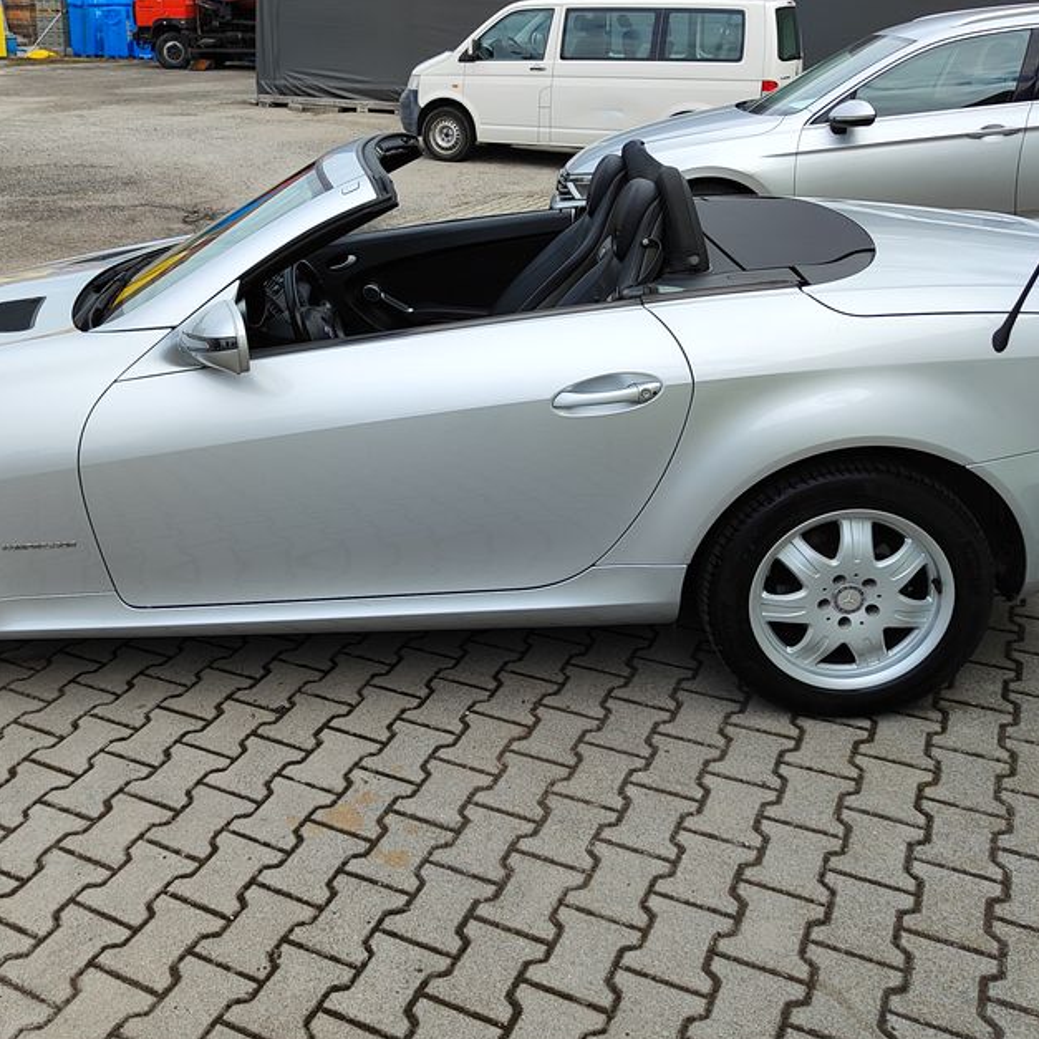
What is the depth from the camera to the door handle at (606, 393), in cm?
239.9
